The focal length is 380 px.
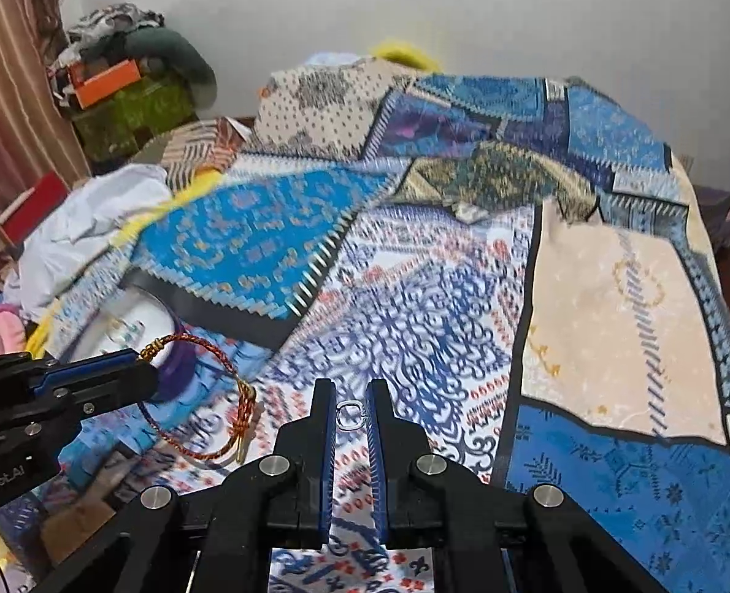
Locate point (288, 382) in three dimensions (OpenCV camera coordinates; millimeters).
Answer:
(-41, 46, 195)

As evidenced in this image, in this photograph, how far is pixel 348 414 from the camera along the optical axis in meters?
0.181

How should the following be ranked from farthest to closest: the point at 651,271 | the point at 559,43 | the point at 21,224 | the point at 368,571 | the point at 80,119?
the point at 80,119, the point at 559,43, the point at 21,224, the point at 651,271, the point at 368,571

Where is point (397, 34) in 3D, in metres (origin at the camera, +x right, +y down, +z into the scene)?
(0.136, -0.977, 1.170)

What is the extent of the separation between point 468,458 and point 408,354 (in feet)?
0.211

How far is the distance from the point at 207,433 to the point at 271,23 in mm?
1611

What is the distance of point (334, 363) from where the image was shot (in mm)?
199

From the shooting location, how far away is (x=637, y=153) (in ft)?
1.617

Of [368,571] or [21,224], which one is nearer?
[368,571]

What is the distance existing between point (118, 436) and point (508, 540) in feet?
0.831

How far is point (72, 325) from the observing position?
0.340 m

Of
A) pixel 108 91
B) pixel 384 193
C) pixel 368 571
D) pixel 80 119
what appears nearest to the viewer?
pixel 368 571

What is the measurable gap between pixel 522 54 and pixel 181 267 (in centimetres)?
137.0

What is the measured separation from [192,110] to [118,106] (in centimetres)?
46.6

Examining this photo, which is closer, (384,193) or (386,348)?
(386,348)

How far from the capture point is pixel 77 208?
0.703 meters

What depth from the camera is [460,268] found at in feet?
0.770

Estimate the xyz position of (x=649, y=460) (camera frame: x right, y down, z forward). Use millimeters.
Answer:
(156, 87, 147)

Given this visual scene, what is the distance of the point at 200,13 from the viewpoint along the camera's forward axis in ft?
3.977

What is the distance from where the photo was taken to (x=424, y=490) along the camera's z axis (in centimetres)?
7.4

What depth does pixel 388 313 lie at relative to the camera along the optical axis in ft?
0.711

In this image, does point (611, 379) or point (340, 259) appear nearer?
point (611, 379)

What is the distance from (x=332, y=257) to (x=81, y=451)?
10.04 inches
